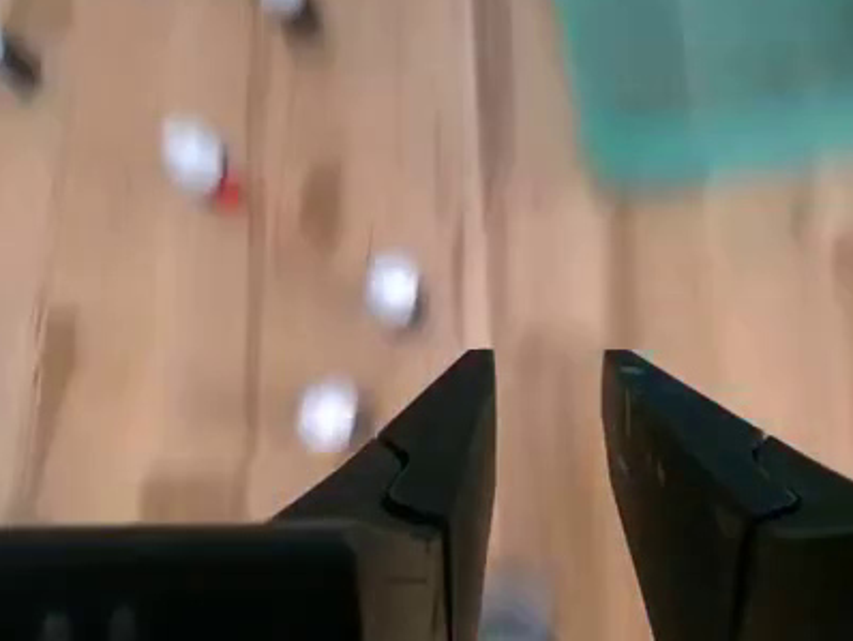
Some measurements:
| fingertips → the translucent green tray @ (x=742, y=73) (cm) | 21.8 |
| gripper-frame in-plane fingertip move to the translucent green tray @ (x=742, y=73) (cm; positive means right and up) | (9.2, 2.7) |
